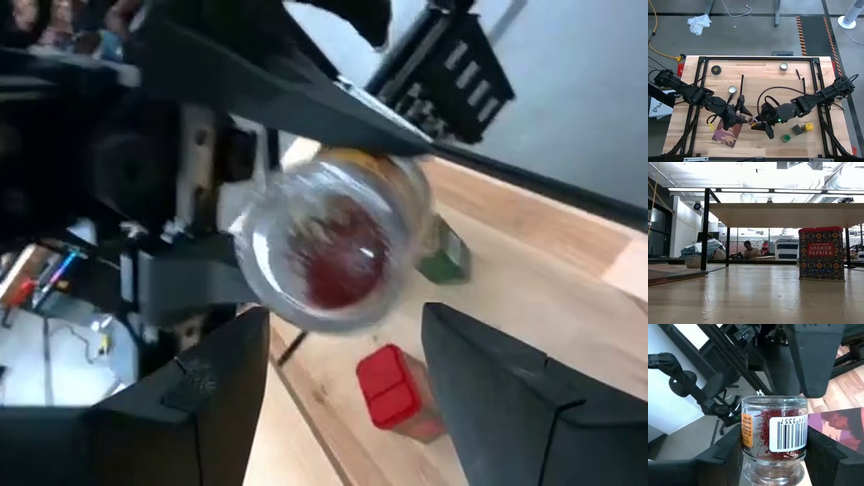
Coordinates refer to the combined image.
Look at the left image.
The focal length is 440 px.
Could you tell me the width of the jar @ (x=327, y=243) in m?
Approx. 0.038 m.
